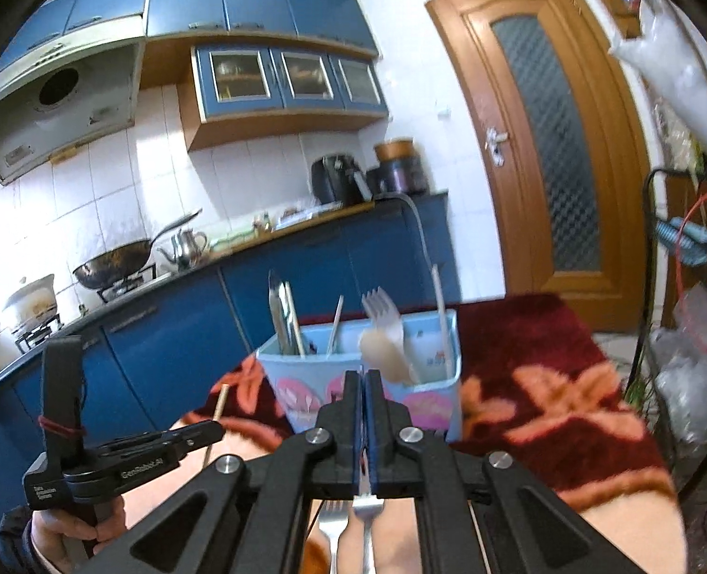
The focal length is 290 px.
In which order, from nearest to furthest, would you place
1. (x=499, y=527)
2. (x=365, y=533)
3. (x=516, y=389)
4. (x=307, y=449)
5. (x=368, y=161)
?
(x=499, y=527), (x=307, y=449), (x=365, y=533), (x=516, y=389), (x=368, y=161)

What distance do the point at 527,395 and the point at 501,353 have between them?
0.087m

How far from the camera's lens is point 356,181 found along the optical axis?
1.264 meters

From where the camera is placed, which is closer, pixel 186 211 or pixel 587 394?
pixel 587 394

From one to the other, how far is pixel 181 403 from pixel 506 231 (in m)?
1.494

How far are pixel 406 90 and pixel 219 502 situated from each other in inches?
71.94

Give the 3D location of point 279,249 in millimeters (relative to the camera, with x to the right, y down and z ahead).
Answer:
(-233, -119, 888)

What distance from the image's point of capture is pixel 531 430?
7.87 inches

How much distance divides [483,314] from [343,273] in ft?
2.215

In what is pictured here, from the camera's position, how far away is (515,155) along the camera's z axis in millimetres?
1083

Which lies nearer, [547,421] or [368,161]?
[547,421]

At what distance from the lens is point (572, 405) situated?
21.3cm

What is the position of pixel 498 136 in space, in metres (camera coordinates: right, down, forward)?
(0.657, -0.702, 1.088)

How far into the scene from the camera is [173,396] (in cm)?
66.2

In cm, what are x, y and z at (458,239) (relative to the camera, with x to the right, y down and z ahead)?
(59.6, -27.8, 156.7)

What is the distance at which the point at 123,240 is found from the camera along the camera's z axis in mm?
925

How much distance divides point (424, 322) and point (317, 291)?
75.3 cm

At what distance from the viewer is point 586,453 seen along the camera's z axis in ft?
0.490

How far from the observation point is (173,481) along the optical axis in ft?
0.765

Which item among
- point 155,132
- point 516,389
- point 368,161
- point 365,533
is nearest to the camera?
point 365,533

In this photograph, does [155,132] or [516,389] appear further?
[155,132]

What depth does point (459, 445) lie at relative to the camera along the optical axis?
0.219m

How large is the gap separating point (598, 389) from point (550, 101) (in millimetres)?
1299
